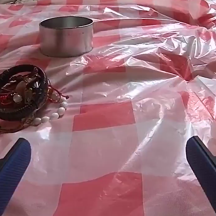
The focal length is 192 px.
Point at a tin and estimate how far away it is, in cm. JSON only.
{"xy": [66, 36], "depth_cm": 29.1}
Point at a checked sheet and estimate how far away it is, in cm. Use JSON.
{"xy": [170, 96], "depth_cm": 20.4}
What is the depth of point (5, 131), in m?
0.175
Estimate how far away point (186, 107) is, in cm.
18.7
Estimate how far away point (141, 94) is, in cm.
21.9
